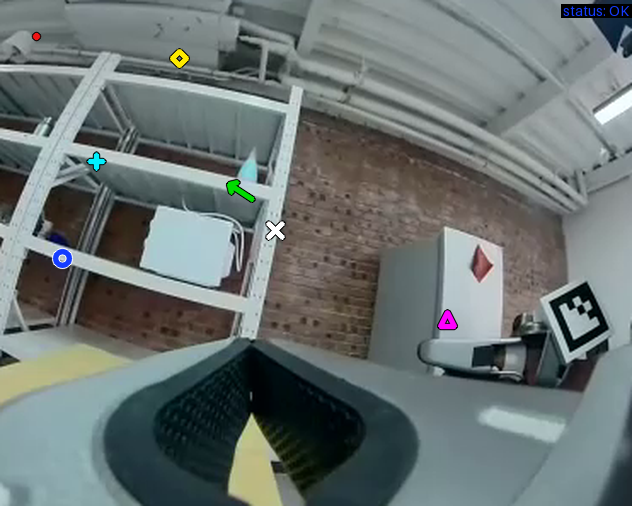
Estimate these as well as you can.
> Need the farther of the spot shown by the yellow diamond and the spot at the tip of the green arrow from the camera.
the spot shown by the yellow diamond
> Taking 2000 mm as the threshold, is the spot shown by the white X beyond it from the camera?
no
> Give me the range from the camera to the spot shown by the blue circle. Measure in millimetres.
about 639 mm
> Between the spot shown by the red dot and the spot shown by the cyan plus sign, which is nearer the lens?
the spot shown by the cyan plus sign
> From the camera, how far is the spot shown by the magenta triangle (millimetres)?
about 1178 mm
